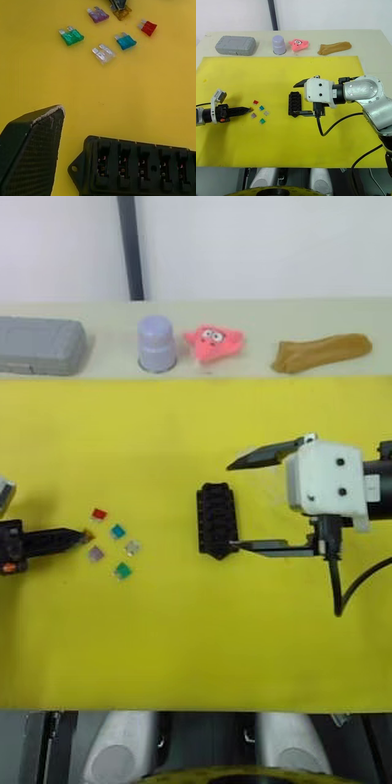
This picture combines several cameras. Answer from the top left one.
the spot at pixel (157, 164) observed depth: 7.4 in
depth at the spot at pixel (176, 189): 7.2 in
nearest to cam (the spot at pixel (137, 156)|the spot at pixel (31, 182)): the spot at pixel (31, 182)
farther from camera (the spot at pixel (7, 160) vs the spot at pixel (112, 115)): the spot at pixel (112, 115)
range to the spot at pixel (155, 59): 10.3 in
